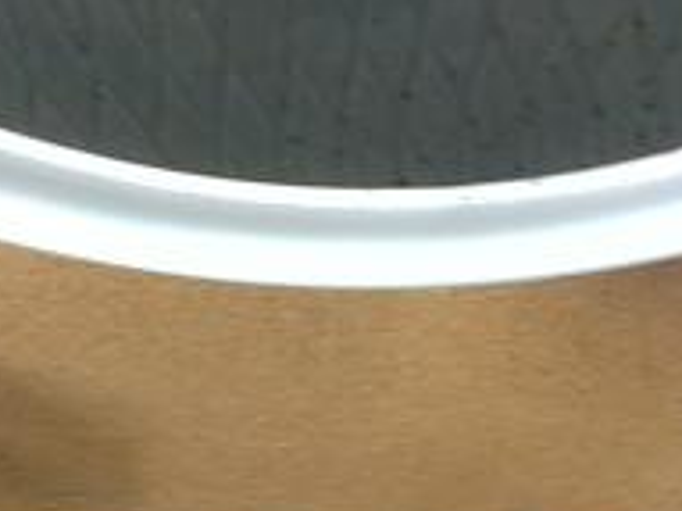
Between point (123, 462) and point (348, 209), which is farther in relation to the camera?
point (123, 462)

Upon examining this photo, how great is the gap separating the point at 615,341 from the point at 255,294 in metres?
0.178

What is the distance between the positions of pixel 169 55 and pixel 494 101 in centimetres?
5.0

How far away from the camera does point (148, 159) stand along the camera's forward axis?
0.589ft

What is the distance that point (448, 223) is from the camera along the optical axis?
0.183m

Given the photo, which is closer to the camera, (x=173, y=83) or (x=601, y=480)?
(x=173, y=83)

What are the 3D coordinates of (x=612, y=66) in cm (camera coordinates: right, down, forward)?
(4.1, -2.8, 16.4)

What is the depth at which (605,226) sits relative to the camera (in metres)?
0.178

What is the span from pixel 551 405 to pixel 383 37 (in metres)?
0.444

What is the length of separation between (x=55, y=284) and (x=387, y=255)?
0.344 m

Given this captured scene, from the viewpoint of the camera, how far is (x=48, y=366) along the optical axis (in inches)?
21.75

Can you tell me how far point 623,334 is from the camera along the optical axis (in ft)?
1.725

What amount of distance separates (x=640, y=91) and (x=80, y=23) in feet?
0.275

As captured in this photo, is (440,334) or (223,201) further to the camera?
(440,334)

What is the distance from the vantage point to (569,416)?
1.925 feet

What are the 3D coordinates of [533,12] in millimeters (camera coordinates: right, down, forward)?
(28, -35, 158)

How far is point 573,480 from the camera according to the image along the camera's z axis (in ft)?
2.118

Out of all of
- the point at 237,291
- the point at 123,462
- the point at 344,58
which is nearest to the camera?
the point at 344,58

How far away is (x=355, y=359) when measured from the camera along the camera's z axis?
0.545 m

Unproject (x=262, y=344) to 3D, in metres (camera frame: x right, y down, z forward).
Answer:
(-0.039, 0.044, 0.536)

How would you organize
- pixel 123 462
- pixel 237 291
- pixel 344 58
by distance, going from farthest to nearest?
1. pixel 123 462
2. pixel 237 291
3. pixel 344 58

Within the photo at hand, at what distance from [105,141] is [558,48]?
72mm

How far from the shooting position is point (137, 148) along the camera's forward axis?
17.8 cm
